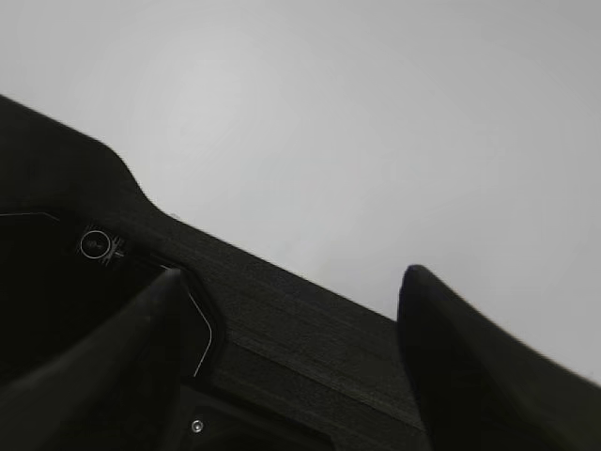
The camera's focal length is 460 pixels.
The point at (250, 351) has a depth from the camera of 94.2 centimetres.
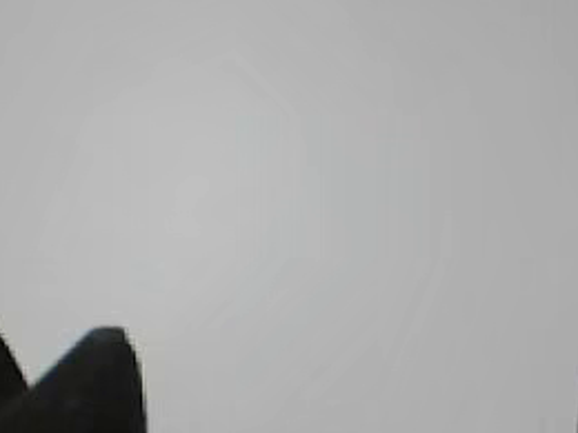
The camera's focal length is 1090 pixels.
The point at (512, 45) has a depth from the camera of 37.1 centimetres.
